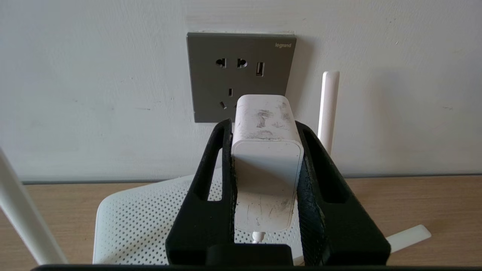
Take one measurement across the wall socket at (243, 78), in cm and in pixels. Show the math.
Actual size ~ 8.8 cm
Edge pixels: (190, 77), (288, 79)
Size in pixels = sqrt((288 - 190)**2 + (79 - 77)**2) = 98 px
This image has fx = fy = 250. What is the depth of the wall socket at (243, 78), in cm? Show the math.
Depth = focal length * actual size / size in pixels = 250 * 8.8 / 98 = 22.4 cm
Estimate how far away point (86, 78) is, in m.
0.222
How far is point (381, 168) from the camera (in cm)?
34.0
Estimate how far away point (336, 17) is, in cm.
19.6
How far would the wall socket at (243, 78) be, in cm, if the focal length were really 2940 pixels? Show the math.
Depth = focal length * actual size / size in pixels = 2940 * 8.8 / 98 = 264.0 cm
